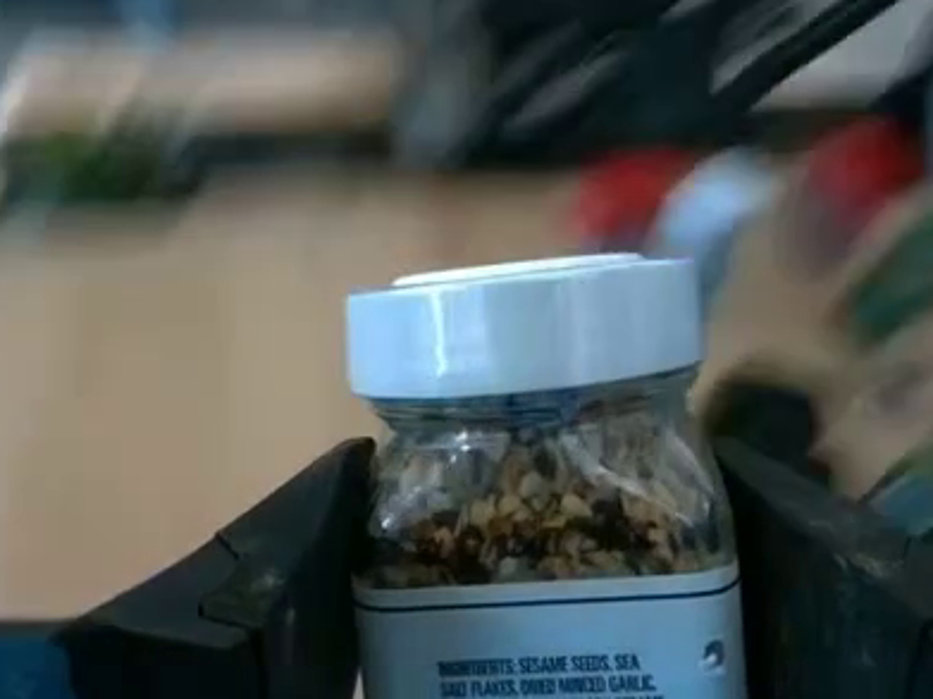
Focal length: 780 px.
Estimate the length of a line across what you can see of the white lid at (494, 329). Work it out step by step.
Actual size ≈ 4.1 cm
Endpoints: (348, 344), (697, 309)
Size in pixels = √((697 − 348)² + (344 − 309)²) = 351 px
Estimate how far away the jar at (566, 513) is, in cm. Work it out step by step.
Actual size ≈ 4.1 cm
Endpoints: (365, 526), (727, 503)
Size in pixels = √((727 − 365)² + (526 − 503)²) = 363 px
Distance from the camera = focal length × actual size / size in pixels = 780 × 4.1 / 363 = 8.8 cm
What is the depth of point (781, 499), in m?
0.09
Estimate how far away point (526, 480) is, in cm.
8.4
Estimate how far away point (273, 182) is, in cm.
60.9
